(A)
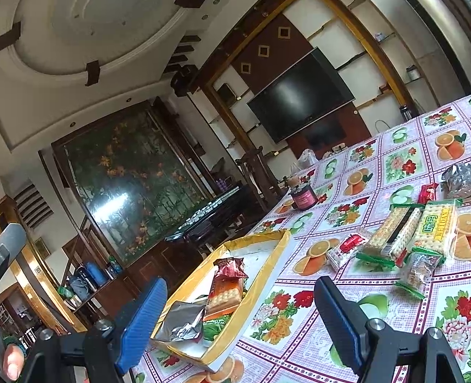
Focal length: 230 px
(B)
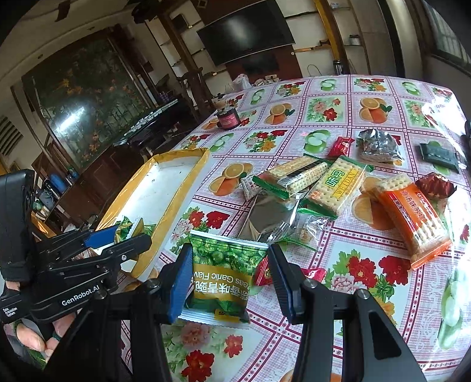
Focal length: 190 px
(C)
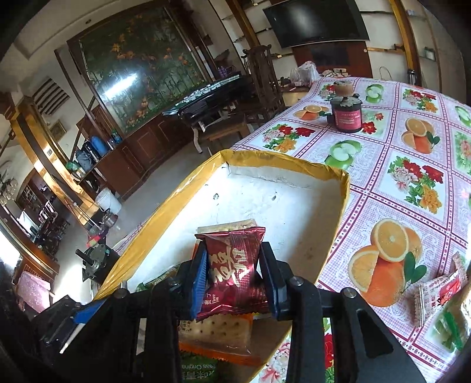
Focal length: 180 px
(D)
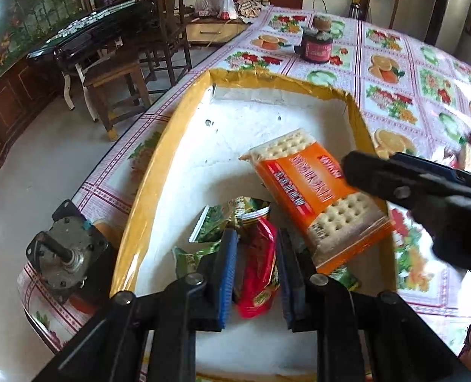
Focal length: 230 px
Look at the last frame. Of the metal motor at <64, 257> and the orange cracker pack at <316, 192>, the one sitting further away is the orange cracker pack.
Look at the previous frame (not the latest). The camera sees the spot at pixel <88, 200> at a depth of seven feet.
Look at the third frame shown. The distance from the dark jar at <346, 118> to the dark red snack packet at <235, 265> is one foot.
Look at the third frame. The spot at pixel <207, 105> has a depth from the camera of five feet.
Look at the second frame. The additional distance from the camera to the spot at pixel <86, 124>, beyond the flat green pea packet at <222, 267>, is seven feet.
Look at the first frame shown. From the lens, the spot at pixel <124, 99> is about ten feet away.
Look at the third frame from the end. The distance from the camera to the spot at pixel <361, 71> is five feet.
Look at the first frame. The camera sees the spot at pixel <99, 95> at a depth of eight feet.
